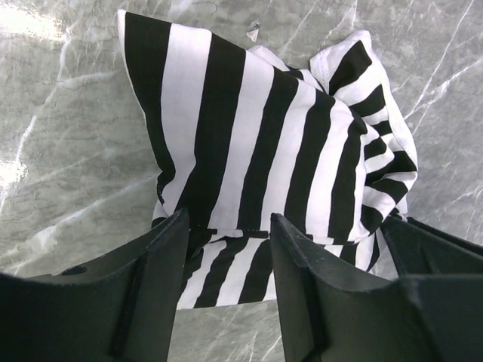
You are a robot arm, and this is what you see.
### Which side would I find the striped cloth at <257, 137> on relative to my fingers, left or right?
right

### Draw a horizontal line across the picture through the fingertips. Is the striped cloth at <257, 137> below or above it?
above

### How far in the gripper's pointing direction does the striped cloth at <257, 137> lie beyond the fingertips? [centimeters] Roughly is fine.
4 cm

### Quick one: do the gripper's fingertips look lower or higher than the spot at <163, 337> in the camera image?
higher

